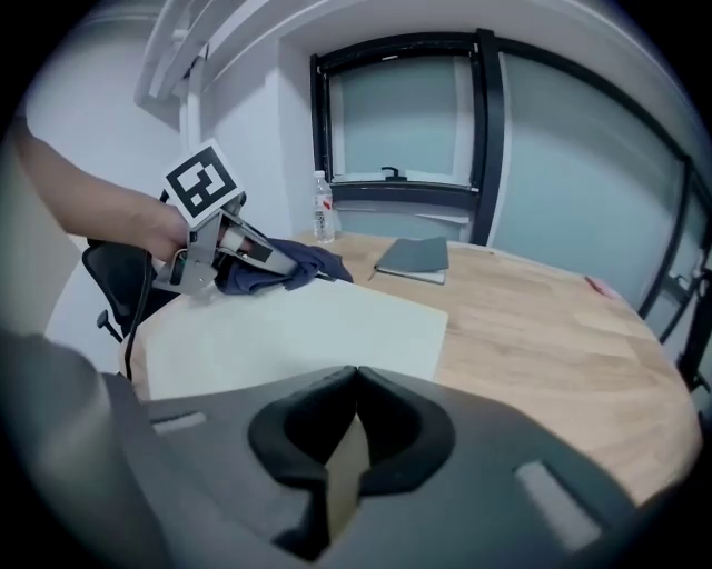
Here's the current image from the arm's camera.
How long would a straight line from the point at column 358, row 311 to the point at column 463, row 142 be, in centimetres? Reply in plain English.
Around 98.9cm, point to point.
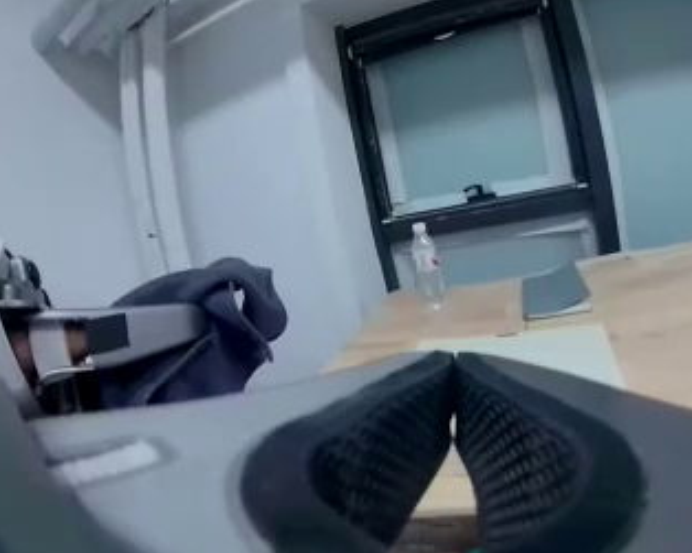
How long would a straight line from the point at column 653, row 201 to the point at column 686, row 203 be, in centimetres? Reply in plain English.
Around 15.2cm, point to point.
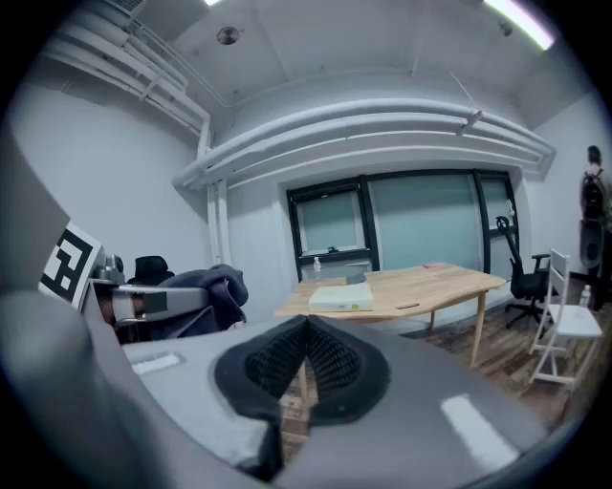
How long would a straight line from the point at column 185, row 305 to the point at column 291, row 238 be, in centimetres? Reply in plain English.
Around 162.4cm, point to point.
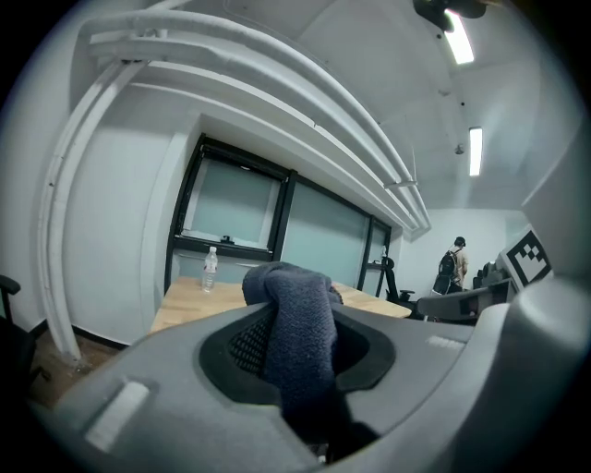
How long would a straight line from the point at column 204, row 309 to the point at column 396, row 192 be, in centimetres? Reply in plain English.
Around 238.0cm, point to point.
